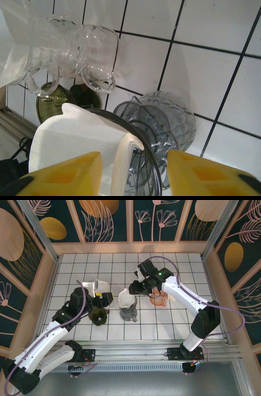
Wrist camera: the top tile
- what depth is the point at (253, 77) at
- Approx. 211 mm.
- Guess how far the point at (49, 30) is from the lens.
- Approx. 181 mm.
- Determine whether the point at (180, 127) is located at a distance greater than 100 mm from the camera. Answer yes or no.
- Yes.
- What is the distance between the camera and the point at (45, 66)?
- Approx. 200 mm.
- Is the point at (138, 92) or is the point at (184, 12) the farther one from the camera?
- The point at (138, 92).
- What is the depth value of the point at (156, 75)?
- Approx. 276 mm.
